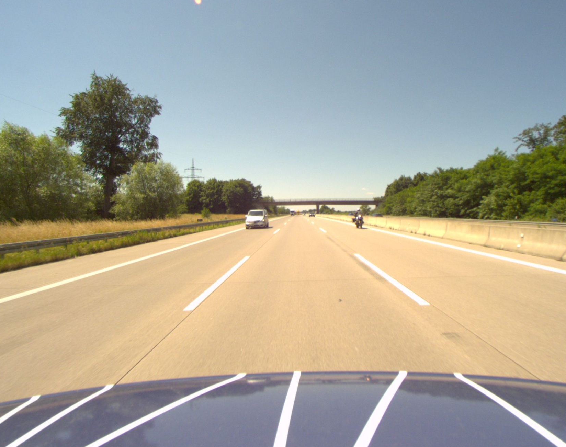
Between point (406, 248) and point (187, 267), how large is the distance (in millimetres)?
8532

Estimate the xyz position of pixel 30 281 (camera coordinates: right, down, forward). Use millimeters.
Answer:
(-6733, 1533, 8762)

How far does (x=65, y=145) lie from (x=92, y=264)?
75.7 ft

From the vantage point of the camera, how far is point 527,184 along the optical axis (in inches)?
1754

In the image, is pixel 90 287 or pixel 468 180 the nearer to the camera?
pixel 90 287

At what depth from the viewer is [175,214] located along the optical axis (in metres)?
45.1

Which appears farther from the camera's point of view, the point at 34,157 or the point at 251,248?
the point at 34,157

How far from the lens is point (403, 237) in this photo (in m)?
17.2

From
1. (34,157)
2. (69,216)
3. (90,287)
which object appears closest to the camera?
(90,287)

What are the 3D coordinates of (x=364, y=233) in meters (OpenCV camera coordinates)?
(5.57, 0.67, 21.02)

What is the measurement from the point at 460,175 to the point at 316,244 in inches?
2191

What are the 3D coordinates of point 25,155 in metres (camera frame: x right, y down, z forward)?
(-21.78, -5.76, 27.51)

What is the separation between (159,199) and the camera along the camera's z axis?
125ft

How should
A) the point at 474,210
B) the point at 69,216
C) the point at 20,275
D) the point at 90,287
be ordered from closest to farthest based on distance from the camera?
1. the point at 90,287
2. the point at 20,275
3. the point at 69,216
4. the point at 474,210

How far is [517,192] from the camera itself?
141 feet

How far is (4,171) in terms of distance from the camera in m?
24.4

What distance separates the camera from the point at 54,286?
316 inches

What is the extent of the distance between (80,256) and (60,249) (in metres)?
0.79

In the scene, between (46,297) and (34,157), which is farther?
(34,157)

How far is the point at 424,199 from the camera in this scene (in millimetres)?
72023

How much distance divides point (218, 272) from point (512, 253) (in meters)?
9.46

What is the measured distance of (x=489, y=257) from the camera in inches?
386

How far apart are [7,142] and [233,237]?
67.8 feet
